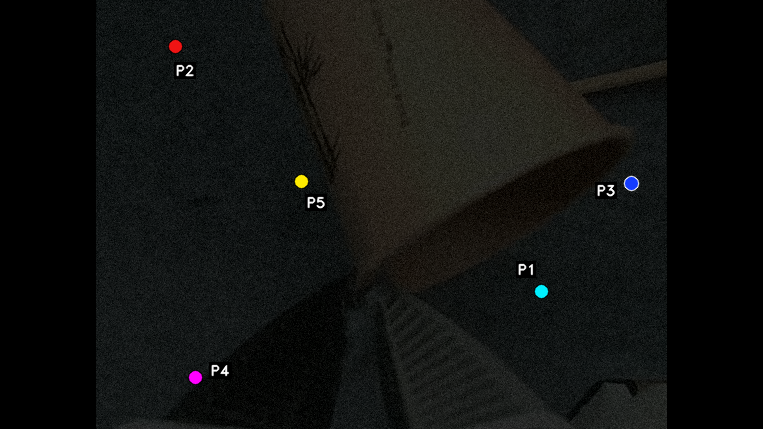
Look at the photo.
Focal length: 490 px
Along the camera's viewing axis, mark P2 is 8.7 inches out.
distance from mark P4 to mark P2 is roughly 6.8 inches
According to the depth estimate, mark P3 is 8.0 inches from the camera.
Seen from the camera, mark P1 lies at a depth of 8.8 inches.
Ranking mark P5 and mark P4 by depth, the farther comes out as mark P4.
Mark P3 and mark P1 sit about 2.3 inches from each other.
